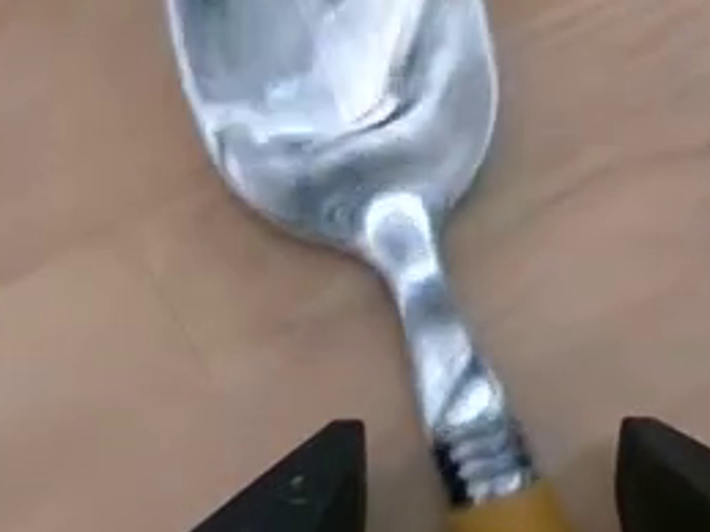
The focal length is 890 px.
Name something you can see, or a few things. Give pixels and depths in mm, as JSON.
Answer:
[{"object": "spoon", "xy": [360, 75], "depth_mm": 120}]

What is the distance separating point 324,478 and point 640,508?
3.5 cm

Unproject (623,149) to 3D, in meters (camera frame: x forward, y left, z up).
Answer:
(0.123, -0.038, 0.016)

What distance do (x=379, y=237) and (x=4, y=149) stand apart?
54mm

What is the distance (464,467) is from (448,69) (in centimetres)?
5.2

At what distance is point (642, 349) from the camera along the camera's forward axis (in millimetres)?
113

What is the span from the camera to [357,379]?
113 millimetres

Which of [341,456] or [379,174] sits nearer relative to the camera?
[341,456]

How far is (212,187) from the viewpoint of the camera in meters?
0.123

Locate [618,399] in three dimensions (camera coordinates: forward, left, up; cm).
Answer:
(11.1, -3.4, -1.7)

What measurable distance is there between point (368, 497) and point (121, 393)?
1.33 inches

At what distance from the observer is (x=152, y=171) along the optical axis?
0.124 meters

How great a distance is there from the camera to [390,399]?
0.367 ft

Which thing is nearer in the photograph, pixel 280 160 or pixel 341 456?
pixel 341 456

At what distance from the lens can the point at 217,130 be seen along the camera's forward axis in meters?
0.119

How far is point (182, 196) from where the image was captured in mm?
122

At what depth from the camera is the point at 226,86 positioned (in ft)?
0.395
